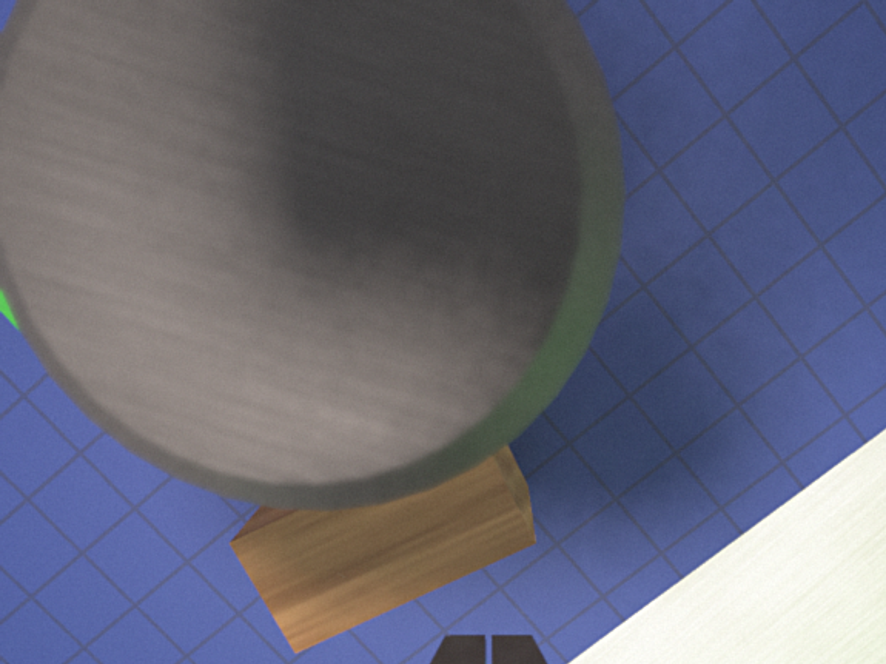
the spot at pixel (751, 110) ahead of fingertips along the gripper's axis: 0.065m.
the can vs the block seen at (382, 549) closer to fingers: The block.
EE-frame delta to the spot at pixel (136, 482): Left 0.098m, up 0.009m, forward 0.068m.
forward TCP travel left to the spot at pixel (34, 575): 0.069m.
